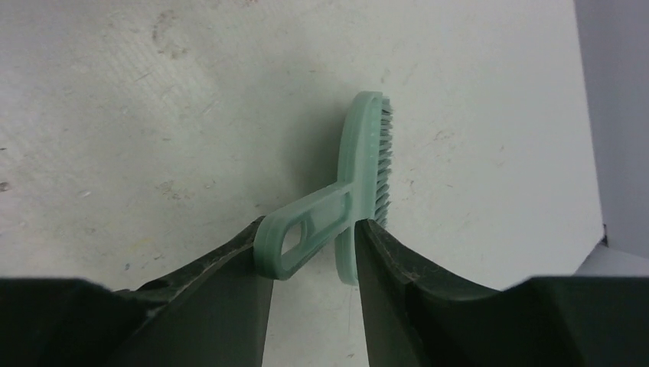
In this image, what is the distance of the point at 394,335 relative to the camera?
7.1cm

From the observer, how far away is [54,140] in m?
0.167

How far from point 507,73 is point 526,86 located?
0.121ft

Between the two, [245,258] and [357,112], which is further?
[357,112]

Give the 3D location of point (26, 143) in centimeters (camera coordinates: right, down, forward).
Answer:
(-14.6, -2.0, 16.2)

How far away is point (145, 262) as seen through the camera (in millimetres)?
198

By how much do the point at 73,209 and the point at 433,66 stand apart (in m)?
0.275

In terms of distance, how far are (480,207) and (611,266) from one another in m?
0.362

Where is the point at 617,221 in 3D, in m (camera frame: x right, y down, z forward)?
(0.456, 0.059, 0.506)

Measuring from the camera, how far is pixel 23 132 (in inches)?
6.31

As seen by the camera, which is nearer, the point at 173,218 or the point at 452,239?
the point at 173,218

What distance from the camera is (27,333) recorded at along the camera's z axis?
0.029 metres

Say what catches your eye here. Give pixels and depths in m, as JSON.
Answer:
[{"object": "teal brush", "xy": [365, 154], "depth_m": 0.193}]

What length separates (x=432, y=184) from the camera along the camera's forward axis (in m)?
0.305

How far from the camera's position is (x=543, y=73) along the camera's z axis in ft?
1.176

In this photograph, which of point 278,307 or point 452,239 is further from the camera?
point 452,239

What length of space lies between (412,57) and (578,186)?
339mm

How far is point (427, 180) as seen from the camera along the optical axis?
0.989ft
